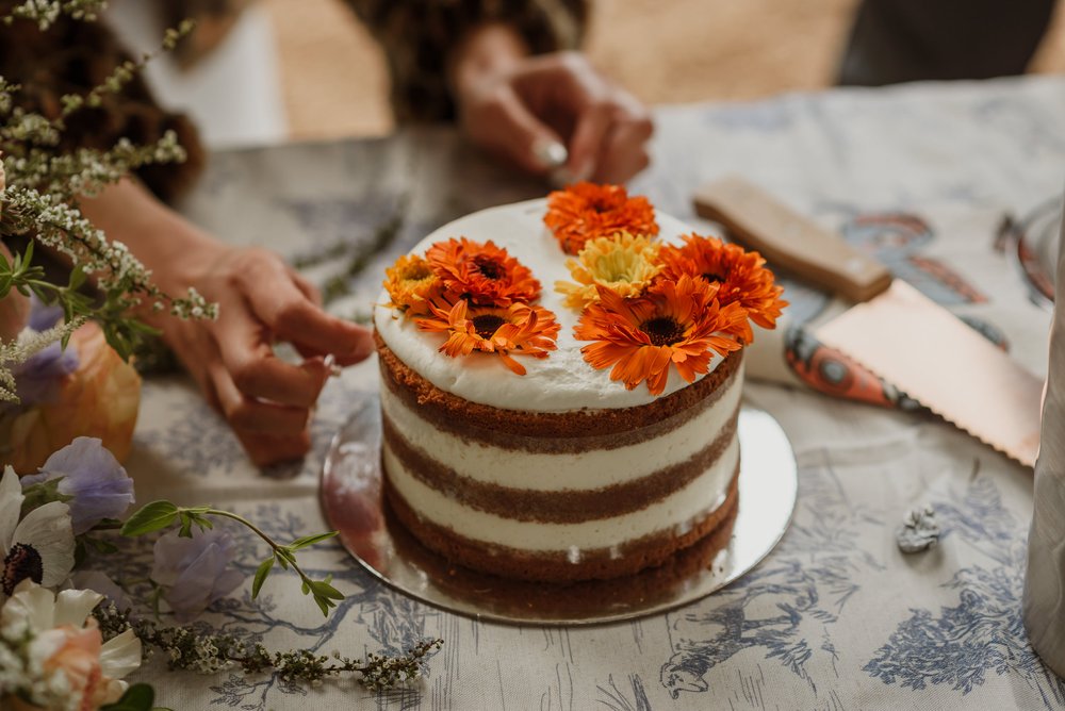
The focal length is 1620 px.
The round cake stand — depth?
a: 374 mm
b: 1265 mm
c: 688 mm
d: 203 mm
=> c
how big is the round cake stand lengthwise
a: 121 mm
b: 316 mm
c: 512 mm
d: 195 mm
=> d
Does the layered naked cake fit in 200 mm of space side to side?
a: Yes
b: No
=> a
